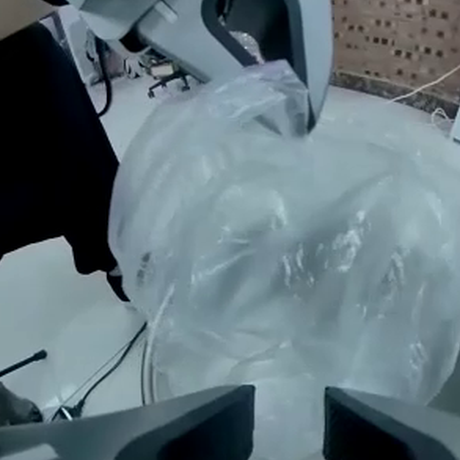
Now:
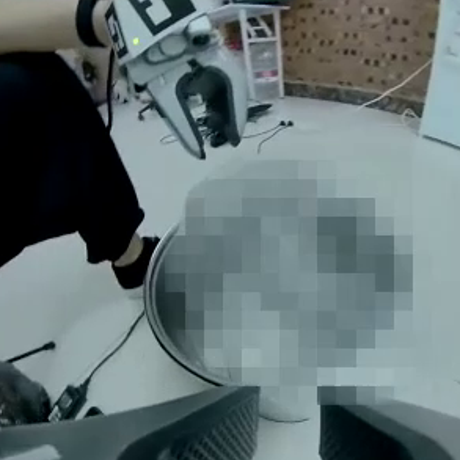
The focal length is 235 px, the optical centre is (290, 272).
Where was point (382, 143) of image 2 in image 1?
[411, 144]
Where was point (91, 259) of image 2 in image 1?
[81, 269]
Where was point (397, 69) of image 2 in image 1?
[430, 65]
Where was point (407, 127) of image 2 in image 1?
[436, 128]
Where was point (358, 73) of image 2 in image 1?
[387, 63]
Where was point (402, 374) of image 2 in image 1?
hidden
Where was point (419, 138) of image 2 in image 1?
[449, 141]
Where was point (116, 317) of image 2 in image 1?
[114, 331]
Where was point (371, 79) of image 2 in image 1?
[400, 71]
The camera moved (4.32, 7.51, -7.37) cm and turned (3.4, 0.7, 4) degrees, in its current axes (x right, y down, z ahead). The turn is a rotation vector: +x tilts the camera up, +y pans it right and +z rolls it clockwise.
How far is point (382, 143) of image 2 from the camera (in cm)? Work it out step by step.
In image 1: (411, 144)
Lens distortion: too large to triangulate
Estimated depth ≈ 105.6 cm
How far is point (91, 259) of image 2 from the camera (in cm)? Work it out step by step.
In image 1: (81, 269)
Lens distortion: too large to triangulate
Estimated depth ≈ 42.1 cm
